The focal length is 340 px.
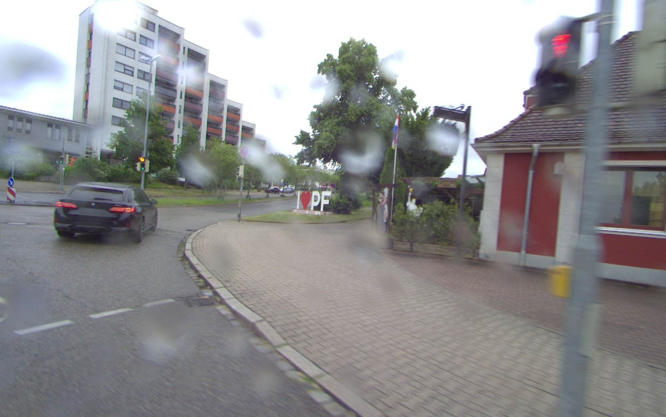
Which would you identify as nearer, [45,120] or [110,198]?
[110,198]

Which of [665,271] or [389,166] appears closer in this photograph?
[665,271]

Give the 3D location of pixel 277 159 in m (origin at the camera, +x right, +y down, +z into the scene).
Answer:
(-8.31, -8.13, 49.93)

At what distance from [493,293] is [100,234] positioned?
345 inches

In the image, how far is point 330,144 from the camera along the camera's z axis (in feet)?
92.7

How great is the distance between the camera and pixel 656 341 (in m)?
4.53

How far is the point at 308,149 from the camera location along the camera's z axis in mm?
31862

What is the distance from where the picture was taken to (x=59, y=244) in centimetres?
802

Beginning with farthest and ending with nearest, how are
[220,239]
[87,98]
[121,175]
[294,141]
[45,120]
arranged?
[87,98] > [45,120] > [121,175] > [294,141] > [220,239]

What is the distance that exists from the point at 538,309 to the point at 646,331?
1334mm

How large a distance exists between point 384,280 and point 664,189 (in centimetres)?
764

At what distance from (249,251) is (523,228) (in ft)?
25.2

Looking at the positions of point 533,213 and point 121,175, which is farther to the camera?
point 121,175

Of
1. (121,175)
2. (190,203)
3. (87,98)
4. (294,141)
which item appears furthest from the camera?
(87,98)

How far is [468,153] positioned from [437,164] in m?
9.83

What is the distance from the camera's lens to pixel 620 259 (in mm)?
8536

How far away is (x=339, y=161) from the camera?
32.5 meters

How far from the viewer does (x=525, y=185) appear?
31.4ft

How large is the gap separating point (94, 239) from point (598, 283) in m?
11.1

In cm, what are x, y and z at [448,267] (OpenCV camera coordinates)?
(290, 122, 871)

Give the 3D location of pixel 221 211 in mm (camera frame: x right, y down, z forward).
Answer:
(-8916, -460, 26888)

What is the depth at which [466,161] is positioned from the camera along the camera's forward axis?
9.79 meters

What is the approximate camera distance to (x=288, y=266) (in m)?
7.79
